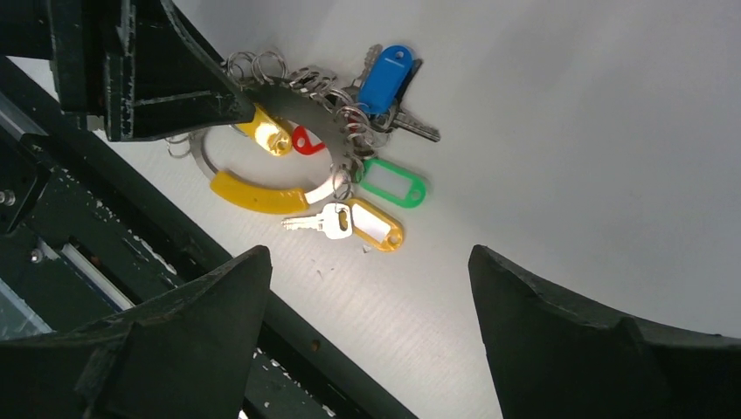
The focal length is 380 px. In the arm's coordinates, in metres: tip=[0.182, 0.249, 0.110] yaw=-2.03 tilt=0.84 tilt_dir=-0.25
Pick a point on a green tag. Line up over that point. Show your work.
Green tag: at (390, 181)
Spot straight below the gripper: (405, 223)
Offset right in the picture ≈ -0.011 m
Offset up in the picture ≈ 0.028 m
Picture right, in the arm's axes = (cos(yaw), sin(yaw)) = (cos(-2.03), sin(-2.03)) = (-0.443, -0.896)
Picture up, in the arm's axes = (-sin(yaw), cos(yaw)) = (0.896, -0.443)
Move = offset right × picture right + offset up × picture up = -0.011 × (-0.443, -0.896) + 0.028 × (0.896, -0.443) = (0.030, -0.003) m
Goal = tip + move = (0.182, 0.249) + (0.030, -0.003) = (0.212, 0.246) m
Length of the move = √(0.030² + (-0.003)²) = 0.030 m
Lined up to begin with (within 0.02 m)? 0.030 ≥ 0.02, so no
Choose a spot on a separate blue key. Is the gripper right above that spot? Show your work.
Separate blue key: at (392, 65)
Spot straight below the gripper: (405, 223)
Offset right in the picture ≈ -0.008 m
Offset up in the picture ≈ 0.102 m
Picture right, in the arm's axes = (cos(yaw), sin(yaw)) = (cos(-2.03), sin(-2.03)) = (-0.443, -0.896)
Picture up, in the arm's axes = (-sin(yaw), cos(yaw)) = (0.896, -0.443)
Move = offset right × picture right + offset up × picture up = -0.008 × (-0.443, -0.896) + 0.102 × (0.896, -0.443) = (0.095, -0.038) m
Goal = tip + move = (0.182, 0.249) + (0.095, -0.038) = (0.277, 0.211) m
Length of the move = √(0.095² + (-0.038)²) = 0.102 m
Lined up (within 0.02 m)? 0.102 ≥ 0.02, so no
